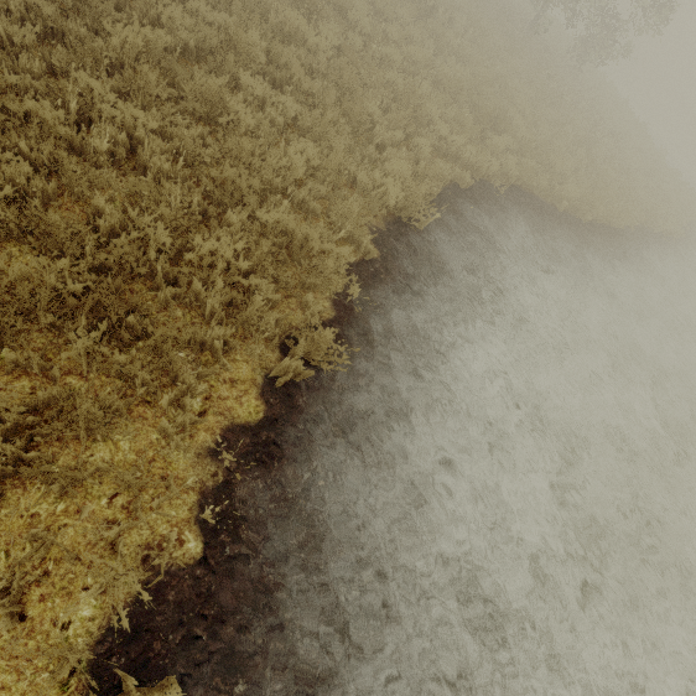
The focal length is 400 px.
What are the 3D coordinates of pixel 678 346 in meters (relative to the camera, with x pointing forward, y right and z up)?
(11.78, 9.92, 0.03)

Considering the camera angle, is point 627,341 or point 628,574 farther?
point 627,341

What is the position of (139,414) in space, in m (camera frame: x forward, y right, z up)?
(3.68, -1.93, -0.62)

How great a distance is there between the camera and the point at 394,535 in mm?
4389

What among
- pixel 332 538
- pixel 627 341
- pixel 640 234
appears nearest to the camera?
pixel 332 538

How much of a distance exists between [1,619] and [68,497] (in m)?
0.80

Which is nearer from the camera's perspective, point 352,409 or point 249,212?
point 352,409

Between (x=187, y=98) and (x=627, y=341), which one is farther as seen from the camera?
(x=627, y=341)

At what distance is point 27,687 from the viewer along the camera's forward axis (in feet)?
8.29

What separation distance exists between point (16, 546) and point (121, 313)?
73.6 inches

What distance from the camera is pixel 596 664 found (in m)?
4.91

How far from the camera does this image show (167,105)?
5.53m

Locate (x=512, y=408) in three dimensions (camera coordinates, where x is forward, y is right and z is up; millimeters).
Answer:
(6584, 2762, -1021)

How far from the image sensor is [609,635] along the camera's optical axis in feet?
17.2

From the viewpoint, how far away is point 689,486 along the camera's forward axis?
8.20 m

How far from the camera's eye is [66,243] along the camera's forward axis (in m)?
3.80

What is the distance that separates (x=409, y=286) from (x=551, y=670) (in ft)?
18.1

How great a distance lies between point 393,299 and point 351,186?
2.40 metres

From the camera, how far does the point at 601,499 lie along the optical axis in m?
6.58

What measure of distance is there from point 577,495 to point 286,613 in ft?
17.0

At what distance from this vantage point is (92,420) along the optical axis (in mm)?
3267

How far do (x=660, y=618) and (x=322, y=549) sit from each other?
584 centimetres

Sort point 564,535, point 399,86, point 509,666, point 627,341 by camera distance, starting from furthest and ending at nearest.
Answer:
point 627,341, point 399,86, point 564,535, point 509,666
